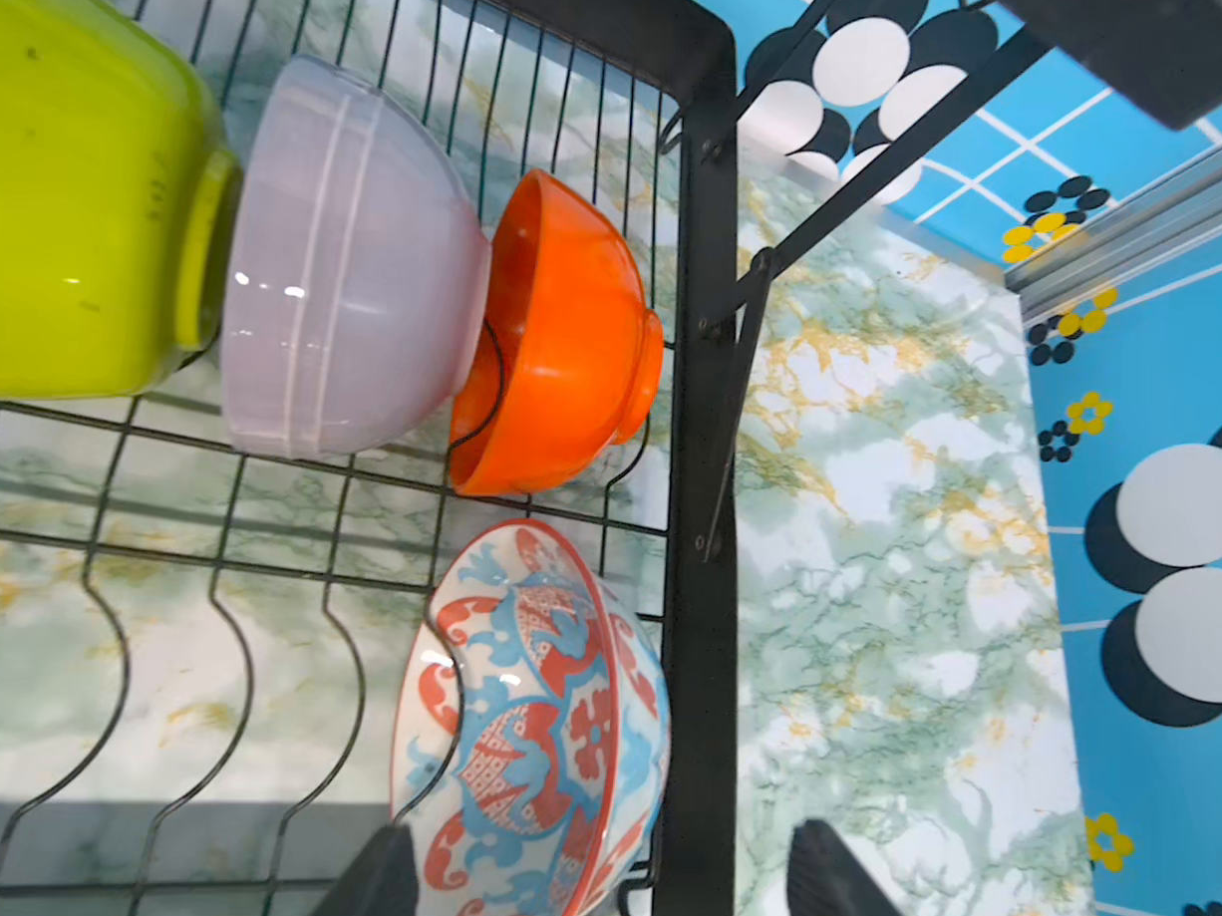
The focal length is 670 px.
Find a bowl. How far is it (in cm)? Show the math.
Location: (357, 286)
Edge pixels: (232, 248), (486, 281)
Size in the image = √((486 − 232)² + (281 − 248)²) = 256 px
Actual size ≈ 7.0 cm
Distance = focal length × actual size ÷ size in the image = 670 × 7.0 ÷ 256 = 18.3 cm
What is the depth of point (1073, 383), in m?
0.521
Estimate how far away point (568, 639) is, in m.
0.246
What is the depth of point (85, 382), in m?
0.188
